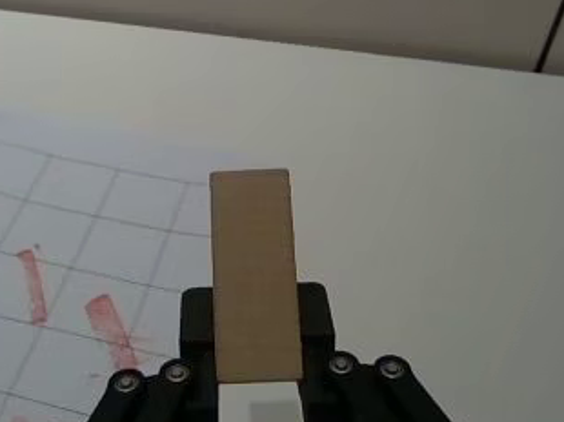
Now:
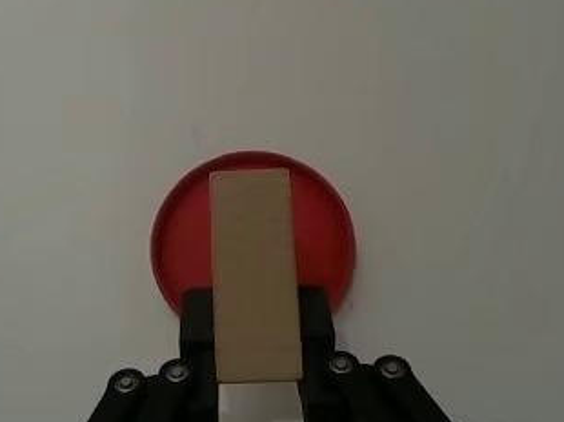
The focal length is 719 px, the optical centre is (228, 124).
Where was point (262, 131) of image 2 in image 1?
out of view
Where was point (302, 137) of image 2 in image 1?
out of view
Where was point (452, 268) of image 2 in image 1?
out of view
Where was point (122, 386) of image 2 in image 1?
on the gripper
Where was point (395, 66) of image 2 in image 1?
out of view
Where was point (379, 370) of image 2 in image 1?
on the gripper
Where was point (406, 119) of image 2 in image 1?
out of view
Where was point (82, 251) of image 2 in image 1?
out of view
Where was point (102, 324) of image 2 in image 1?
out of view
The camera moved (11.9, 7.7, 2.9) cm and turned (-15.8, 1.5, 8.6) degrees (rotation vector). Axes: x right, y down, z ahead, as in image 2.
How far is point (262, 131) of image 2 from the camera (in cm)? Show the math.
Same point in image 1: out of view, so can't triangulate
Estimated depth ≈ 24.4 cm
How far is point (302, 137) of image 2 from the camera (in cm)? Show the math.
Same point in image 1: out of view, so can't triangulate
Estimated depth ≈ 24.3 cm
